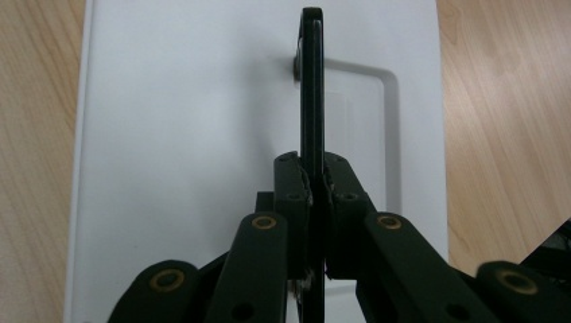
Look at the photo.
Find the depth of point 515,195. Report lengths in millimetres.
221 mm
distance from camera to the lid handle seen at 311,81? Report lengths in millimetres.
90 mm
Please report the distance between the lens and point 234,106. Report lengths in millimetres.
151 mm
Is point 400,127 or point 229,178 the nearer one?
point 229,178
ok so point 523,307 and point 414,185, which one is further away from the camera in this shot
point 414,185
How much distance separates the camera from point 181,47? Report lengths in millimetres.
144 mm
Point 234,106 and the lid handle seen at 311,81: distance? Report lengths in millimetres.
70 mm
